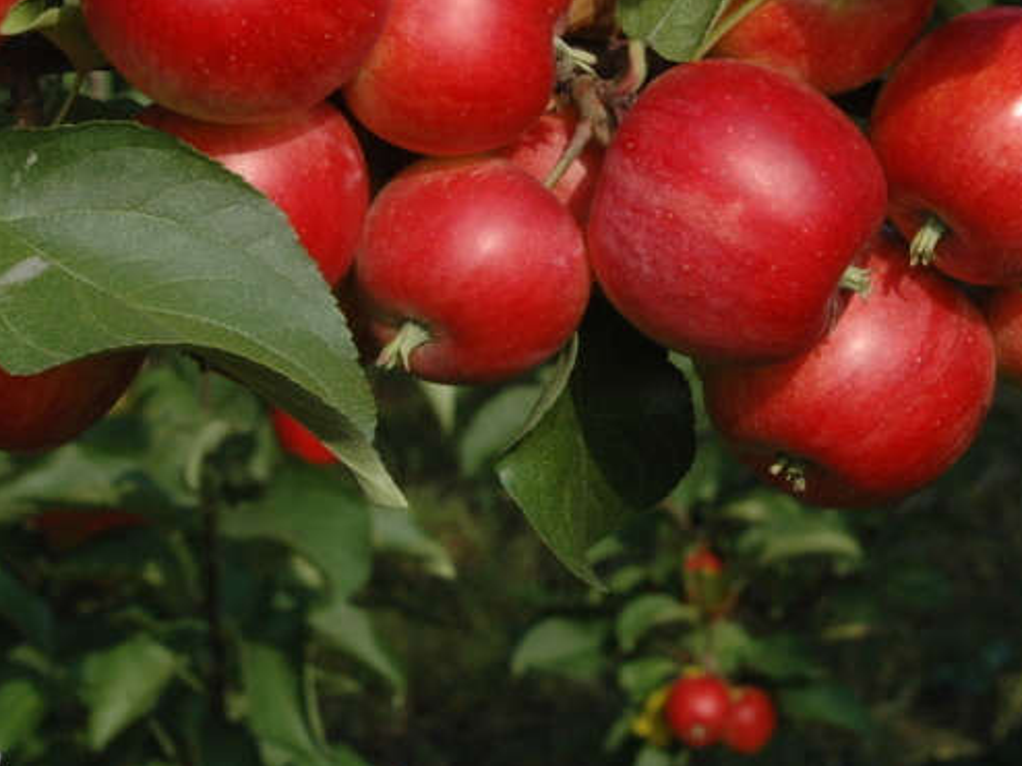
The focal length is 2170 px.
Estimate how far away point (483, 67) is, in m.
0.43
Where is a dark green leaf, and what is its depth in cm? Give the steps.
Location: (600, 439)
Endpoints: (555, 553), (642, 338)
Size in the image = √((642 - 555)² + (553 - 338)²) = 232 px
Physical size ≈ 5.1 cm
Distance = focal length · physical size / size in the image = 2170 · 5.1 / 232 = 47.7 cm
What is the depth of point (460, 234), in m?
0.44
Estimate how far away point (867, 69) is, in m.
0.47
